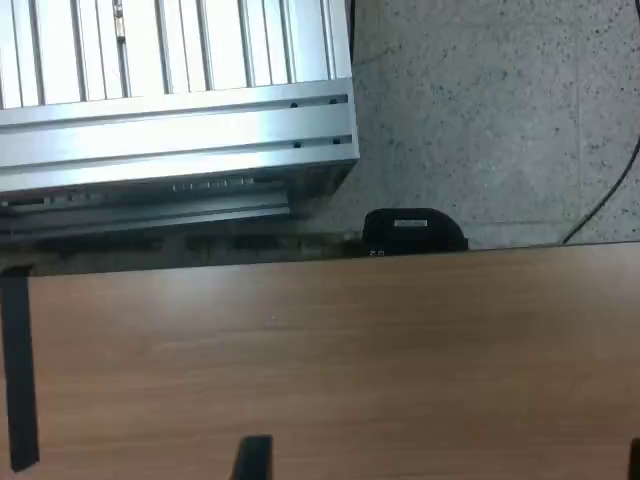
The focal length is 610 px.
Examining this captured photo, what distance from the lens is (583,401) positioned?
518 mm

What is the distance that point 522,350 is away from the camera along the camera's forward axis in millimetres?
516

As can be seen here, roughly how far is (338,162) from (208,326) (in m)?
0.176

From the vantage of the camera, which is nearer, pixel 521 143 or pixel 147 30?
pixel 147 30

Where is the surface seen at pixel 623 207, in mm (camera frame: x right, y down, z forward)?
(617, -70, 1253)

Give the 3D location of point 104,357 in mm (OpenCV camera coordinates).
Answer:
(-176, 95, 504)

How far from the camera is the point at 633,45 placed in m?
1.252

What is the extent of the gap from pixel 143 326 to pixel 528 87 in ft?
3.280

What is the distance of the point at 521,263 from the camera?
20.31 inches

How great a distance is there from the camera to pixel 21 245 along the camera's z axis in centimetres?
119.9

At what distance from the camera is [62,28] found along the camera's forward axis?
0.437m

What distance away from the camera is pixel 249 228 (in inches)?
47.90

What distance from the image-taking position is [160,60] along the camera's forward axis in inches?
17.37

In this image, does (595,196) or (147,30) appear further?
(595,196)

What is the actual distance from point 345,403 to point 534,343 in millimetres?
166

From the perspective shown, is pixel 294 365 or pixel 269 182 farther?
pixel 269 182

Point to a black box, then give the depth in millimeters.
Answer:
(410,230), 842 millimeters

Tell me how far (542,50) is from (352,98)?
3.105 ft
